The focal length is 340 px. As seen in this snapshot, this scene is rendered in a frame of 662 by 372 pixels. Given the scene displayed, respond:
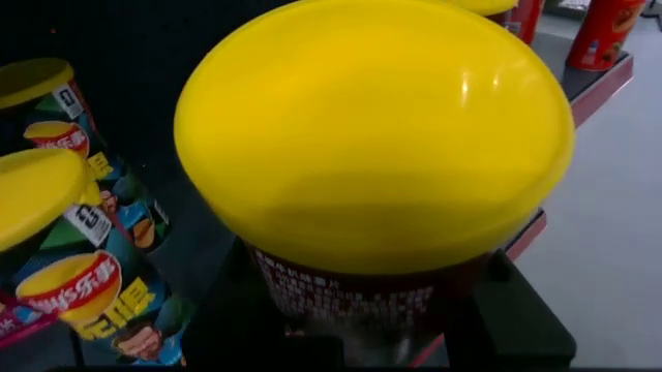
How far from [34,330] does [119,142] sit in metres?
0.224

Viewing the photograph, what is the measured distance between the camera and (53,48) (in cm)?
34.8

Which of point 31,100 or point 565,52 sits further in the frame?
point 565,52

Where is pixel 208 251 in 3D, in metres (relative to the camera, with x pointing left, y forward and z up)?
(0.142, 0.391, -0.069)

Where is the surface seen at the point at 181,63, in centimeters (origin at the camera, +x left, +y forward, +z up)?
(19.3, 43.1, 16.6)

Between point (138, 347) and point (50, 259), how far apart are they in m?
0.092

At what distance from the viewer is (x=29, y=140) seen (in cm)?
28.2

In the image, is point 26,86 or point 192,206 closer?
point 26,86

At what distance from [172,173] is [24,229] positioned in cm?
35.0

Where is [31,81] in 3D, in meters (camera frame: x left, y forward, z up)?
(0.247, 0.275, 0.092)

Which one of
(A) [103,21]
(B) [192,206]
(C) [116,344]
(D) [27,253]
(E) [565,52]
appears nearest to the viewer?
(D) [27,253]

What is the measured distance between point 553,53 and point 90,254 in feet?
2.466

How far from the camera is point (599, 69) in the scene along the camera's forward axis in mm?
552

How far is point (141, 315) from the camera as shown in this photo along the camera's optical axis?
212mm

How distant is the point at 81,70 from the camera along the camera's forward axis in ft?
1.218

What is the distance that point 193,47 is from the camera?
1.417 feet

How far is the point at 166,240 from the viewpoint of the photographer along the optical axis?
0.408 m

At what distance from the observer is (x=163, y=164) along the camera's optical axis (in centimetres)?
47.6

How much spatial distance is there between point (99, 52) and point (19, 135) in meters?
0.145

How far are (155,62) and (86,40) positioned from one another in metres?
0.071

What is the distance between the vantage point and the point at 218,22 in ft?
1.433

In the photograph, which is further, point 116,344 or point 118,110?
point 118,110

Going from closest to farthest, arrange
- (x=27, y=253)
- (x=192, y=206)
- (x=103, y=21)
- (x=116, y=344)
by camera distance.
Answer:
(x=27, y=253) → (x=116, y=344) → (x=103, y=21) → (x=192, y=206)
